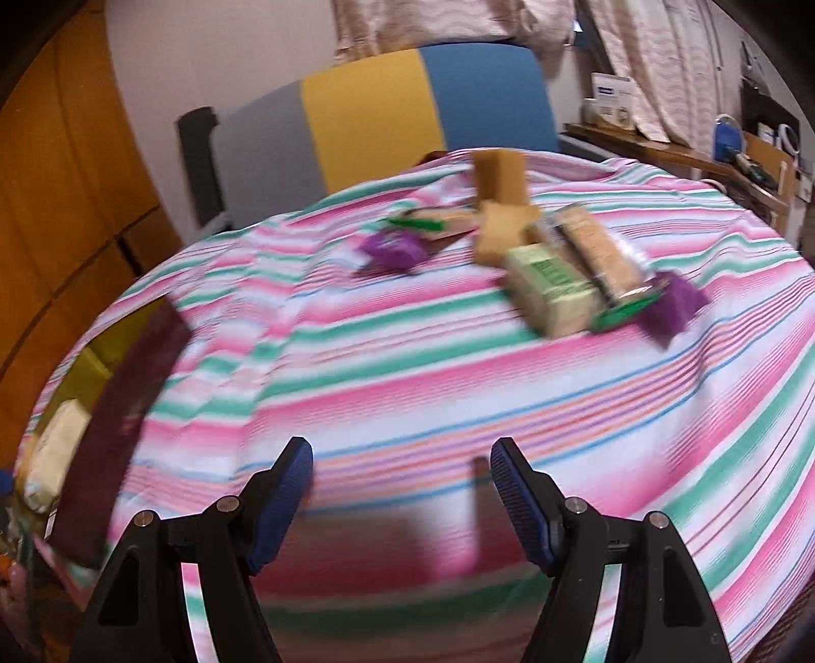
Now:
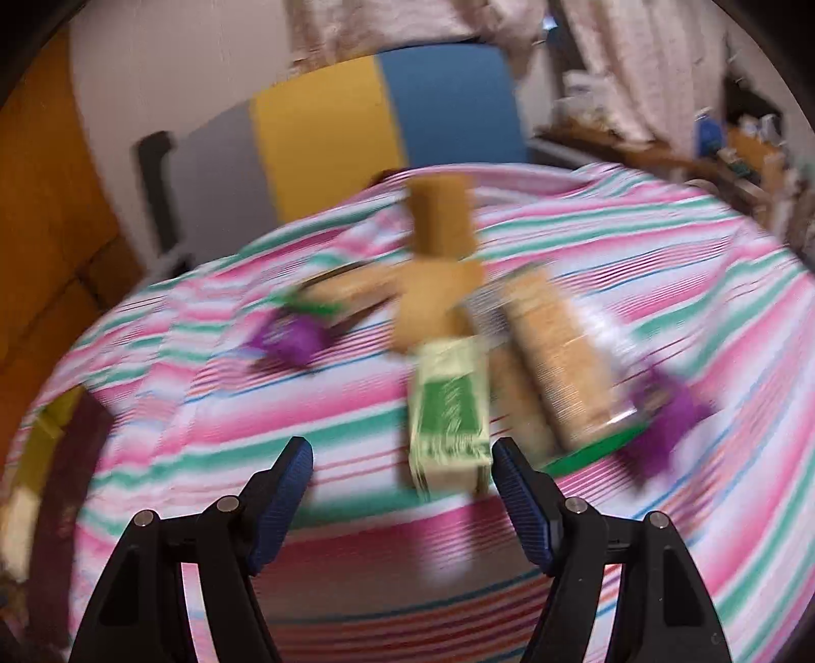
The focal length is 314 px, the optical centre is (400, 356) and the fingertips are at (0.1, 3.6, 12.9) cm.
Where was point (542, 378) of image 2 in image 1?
[591, 264]
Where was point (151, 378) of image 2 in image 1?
[240, 291]
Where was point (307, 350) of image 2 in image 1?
[413, 256]
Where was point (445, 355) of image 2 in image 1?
[526, 251]
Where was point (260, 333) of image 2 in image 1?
[372, 241]
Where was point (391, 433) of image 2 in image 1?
[496, 304]
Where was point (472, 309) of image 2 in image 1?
[539, 227]
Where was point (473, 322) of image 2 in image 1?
[541, 234]
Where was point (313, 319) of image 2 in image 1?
[418, 234]
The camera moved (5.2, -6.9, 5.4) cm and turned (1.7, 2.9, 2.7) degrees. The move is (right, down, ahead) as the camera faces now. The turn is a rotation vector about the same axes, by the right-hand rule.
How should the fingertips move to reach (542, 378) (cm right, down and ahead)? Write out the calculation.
Match in image 1: (591, 264)
Lens distortion: too large to triangulate
Estimated depth ≈ 12.1 cm
Right of the camera ≈ 5.9 cm
Down from the camera ≈ 0.9 cm
From the fingertips = (right, down, depth) - fingertips = (5.9, 0.9, 12.1) - (0.1, 3.6, 12.9) = (5.8, -2.7, -0.8) cm
Between the fingers? no
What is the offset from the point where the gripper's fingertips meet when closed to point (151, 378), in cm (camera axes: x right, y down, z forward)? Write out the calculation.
Match in image 1: (240, 291)
Lens distortion: too large to triangulate
Estimated depth ≈ 21.6 cm
Right of the camera ≈ -22.4 cm
Down from the camera ≈ 2.0 cm
From the fingertips = (right, down, depth) - fingertips = (-22.4, 2.0, 21.6) - (0.1, 3.6, 12.9) = (-22.5, -1.6, 8.7) cm
Between the fingers? no
